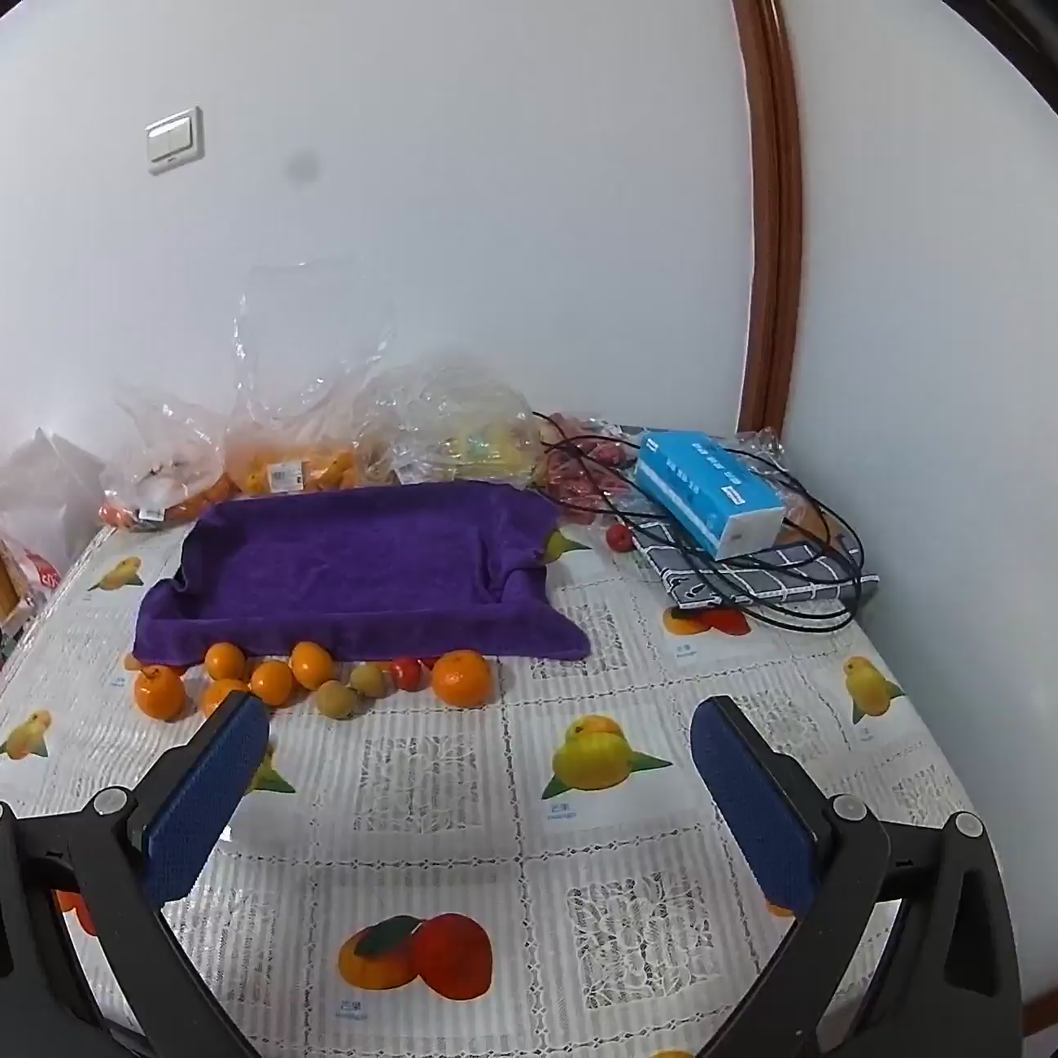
Q1. When the larger orange @ <160, 692> is pulled away from the small orange @ <459, 677>, which side of the larger orange @ <160, 692> goes first, right or left?
[A] right
[B] left
A1. B

Q2. Going by the picture, should the larger orange @ <160, 692> be shifted left or right to make it more off-centre?
[A] left
[B] right
A2. A

